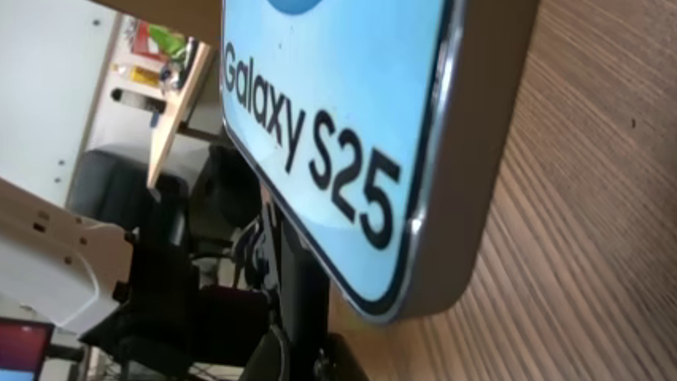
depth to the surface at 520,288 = 10in
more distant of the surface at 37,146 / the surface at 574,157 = the surface at 37,146
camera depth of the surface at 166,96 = 91in
